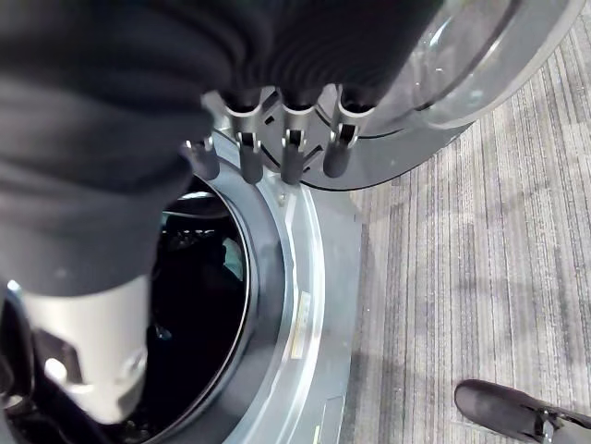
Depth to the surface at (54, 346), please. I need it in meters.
Around 0.079m.
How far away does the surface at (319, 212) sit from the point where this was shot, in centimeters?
Around 38.3cm.
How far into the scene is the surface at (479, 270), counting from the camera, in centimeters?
Around 50.4cm.
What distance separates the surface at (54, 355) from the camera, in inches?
Around 3.2in.
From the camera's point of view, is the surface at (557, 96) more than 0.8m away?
No.
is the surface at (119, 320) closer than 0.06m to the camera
No.
